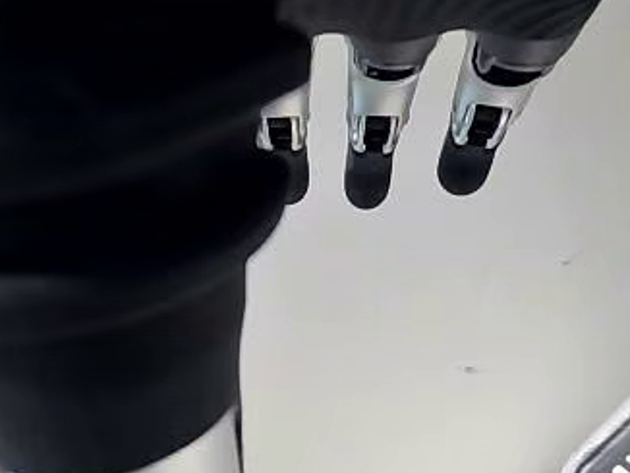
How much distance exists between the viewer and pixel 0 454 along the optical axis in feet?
0.204

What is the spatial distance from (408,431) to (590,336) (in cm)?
20.4

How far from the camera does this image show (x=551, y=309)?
592 mm

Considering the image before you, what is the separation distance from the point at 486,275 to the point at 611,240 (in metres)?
0.124

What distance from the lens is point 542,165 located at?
0.586m

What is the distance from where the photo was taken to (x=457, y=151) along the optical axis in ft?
0.590

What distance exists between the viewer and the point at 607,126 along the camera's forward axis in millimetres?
586

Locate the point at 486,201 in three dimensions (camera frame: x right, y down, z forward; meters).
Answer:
(0.165, -0.033, 0.586)

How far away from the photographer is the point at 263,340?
580 mm

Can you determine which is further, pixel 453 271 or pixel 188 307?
pixel 453 271

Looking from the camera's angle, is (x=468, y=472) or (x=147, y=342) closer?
(x=147, y=342)

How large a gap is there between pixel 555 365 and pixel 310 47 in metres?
0.597

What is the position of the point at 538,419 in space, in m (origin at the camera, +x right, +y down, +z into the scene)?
(0.226, 0.187, 0.594)

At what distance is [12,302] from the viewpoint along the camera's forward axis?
5.1 cm

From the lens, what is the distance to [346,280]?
1.910 ft

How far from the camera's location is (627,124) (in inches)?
23.08

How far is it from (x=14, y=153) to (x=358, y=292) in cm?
54.3

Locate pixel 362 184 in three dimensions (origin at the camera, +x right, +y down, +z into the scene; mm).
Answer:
(15, -17, 197)

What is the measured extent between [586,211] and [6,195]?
61.3cm

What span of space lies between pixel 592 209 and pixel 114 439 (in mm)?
605

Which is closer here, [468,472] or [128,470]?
[128,470]
